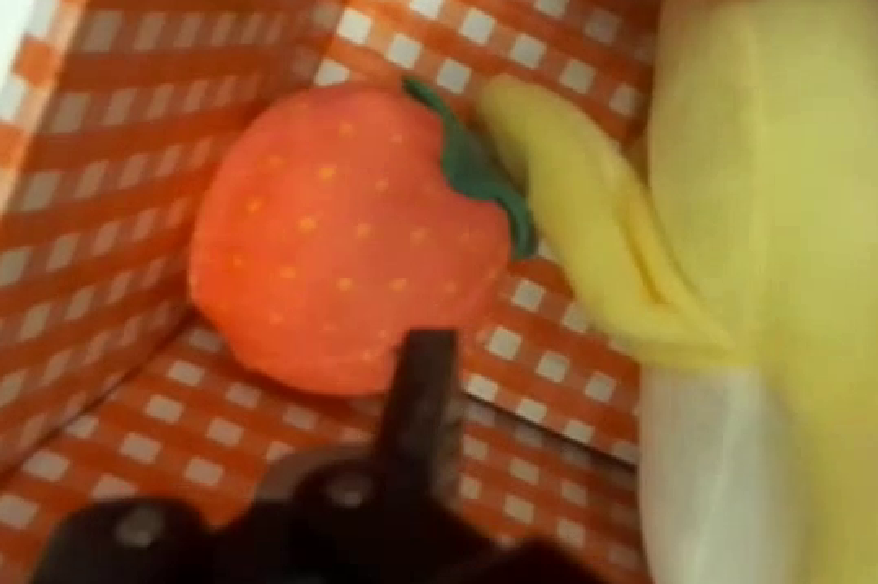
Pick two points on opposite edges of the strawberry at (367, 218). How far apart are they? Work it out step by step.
True size ~ 5.4 cm
Opposite edges: (215, 328), (480, 138)
Size in the image = sqrt((480 - 215)**2 + (328 - 138)**2) = 326 px
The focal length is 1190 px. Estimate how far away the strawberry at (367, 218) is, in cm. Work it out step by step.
Distance = focal length * true size / size in the image = 1190 * 5.4 / 326 = 19.7 cm
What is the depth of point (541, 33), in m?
0.23
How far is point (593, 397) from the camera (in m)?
0.24
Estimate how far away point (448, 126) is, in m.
0.20
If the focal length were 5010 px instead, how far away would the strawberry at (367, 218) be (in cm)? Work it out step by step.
Distance = focal length * true size / size in the image = 5010 * 5.4 / 326 = 83.0 cm
